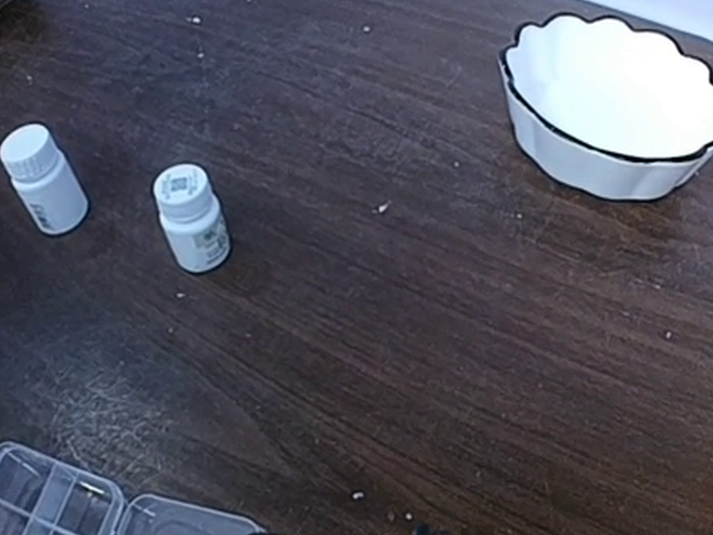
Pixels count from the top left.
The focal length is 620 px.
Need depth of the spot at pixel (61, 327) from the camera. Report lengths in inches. Somewhere near 11.2 in.
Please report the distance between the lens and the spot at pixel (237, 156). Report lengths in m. 0.355 m.
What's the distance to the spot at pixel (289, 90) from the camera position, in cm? About 39.0 cm.
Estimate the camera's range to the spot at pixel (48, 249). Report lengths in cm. That's 31.7 cm.
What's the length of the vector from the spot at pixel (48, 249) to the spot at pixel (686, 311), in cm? ~34.0 cm
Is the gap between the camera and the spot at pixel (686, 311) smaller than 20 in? yes
